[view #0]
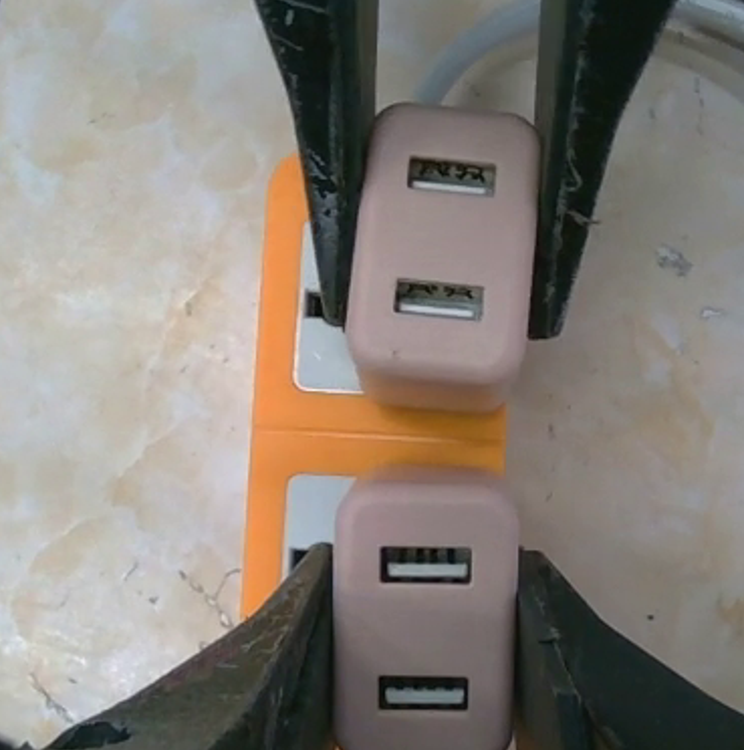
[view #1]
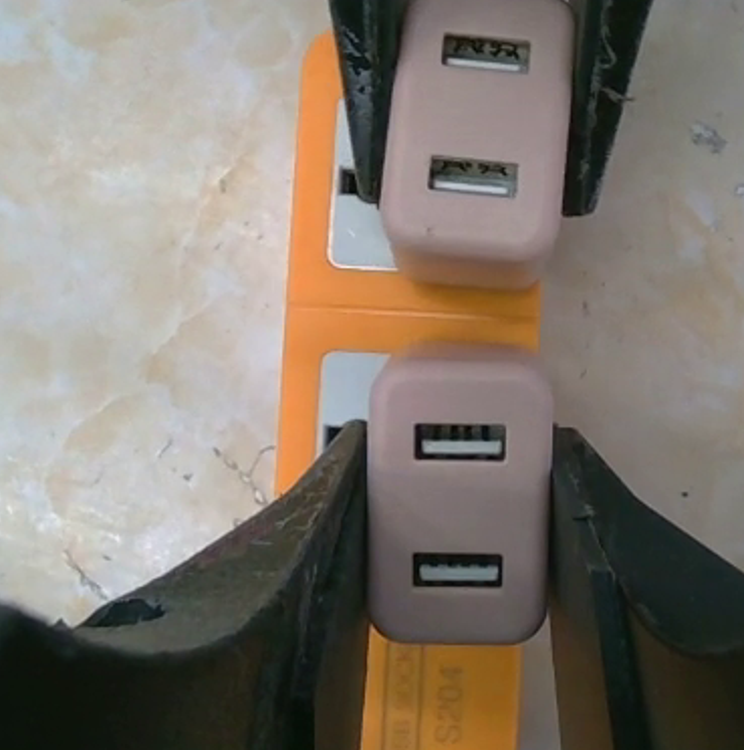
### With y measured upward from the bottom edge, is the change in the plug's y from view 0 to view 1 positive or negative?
Positive

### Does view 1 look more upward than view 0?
No

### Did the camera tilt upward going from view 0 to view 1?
No

